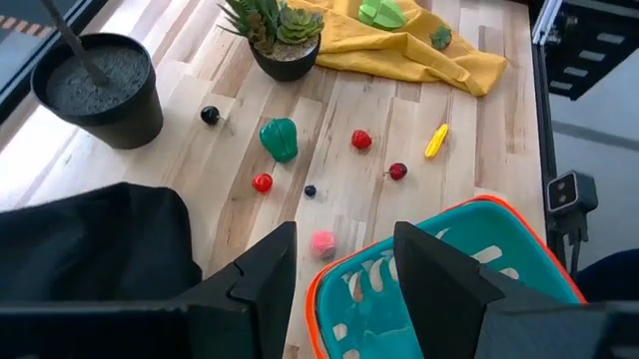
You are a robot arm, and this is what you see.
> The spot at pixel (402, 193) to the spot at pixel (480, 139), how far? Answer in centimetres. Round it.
16 cm
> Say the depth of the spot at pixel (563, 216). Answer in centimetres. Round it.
40 cm
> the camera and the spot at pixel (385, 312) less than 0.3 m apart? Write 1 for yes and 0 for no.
0
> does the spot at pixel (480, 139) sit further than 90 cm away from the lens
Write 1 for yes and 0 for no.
0
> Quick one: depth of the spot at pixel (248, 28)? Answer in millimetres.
416 mm
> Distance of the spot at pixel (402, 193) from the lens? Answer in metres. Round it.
0.42 m
